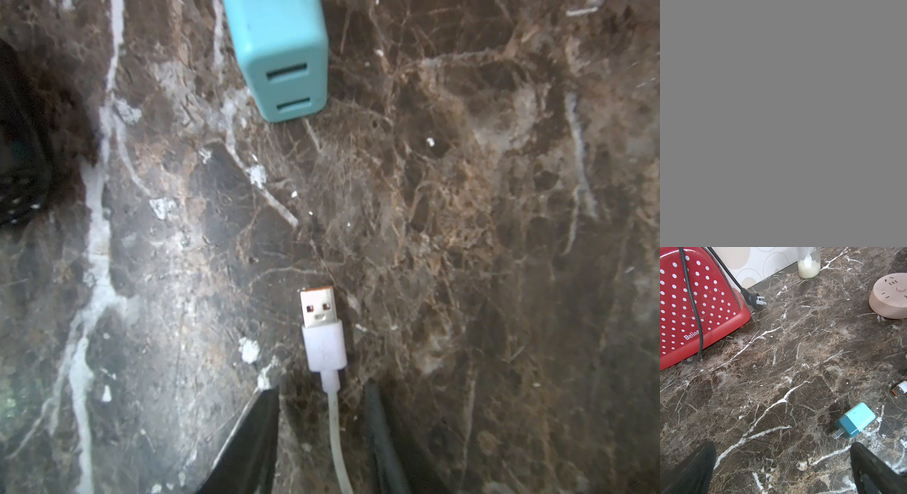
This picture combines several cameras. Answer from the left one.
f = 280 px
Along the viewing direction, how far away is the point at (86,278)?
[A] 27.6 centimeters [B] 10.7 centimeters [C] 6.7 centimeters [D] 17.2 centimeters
B
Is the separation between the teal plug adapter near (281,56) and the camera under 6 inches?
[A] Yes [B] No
A
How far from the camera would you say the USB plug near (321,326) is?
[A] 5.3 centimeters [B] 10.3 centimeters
B
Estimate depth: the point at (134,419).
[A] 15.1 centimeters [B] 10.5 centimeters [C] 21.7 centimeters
B
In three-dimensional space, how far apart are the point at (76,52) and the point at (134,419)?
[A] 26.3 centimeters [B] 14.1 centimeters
B
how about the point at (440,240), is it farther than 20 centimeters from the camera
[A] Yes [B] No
B
